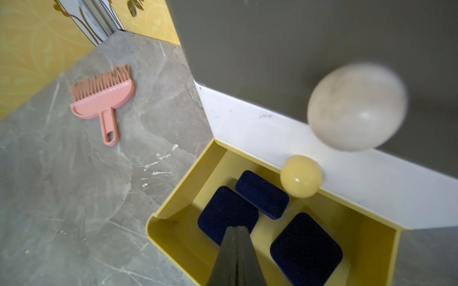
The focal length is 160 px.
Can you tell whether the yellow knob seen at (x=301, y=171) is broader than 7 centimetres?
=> No.
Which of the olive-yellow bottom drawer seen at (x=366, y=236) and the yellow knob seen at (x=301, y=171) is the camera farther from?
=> The olive-yellow bottom drawer.
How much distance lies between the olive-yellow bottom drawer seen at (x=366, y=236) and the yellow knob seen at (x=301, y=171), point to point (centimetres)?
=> 13.6 centimetres.
